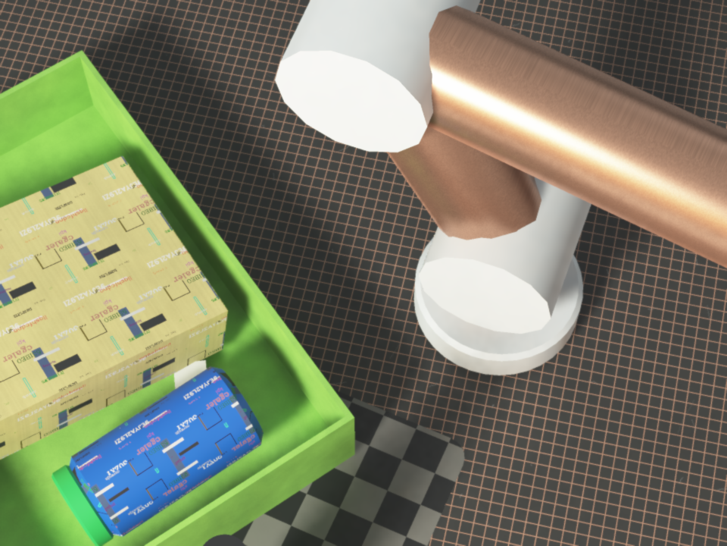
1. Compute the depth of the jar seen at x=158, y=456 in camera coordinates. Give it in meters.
1.108 m.
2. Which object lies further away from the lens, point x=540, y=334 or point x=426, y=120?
Point x=540, y=334.
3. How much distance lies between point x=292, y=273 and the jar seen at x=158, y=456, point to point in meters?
0.222 m.
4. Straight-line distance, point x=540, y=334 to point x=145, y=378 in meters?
0.309 m.
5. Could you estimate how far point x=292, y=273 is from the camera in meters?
1.262 m.
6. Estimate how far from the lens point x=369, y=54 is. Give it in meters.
0.923 m.
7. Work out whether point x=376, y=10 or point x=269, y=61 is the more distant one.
Point x=269, y=61.
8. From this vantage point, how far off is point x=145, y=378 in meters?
1.174 m.
